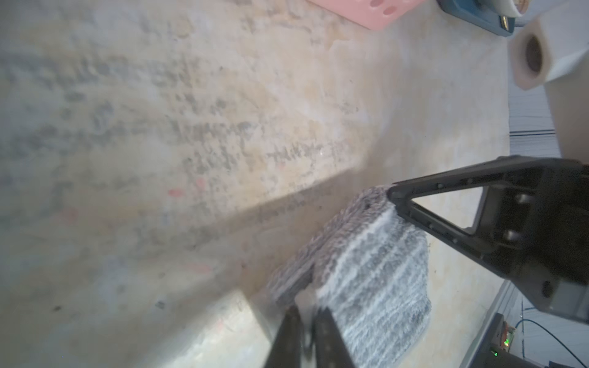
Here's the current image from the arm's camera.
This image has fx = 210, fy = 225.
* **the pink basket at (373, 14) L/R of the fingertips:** right
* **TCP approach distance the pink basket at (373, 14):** 110 millimetres
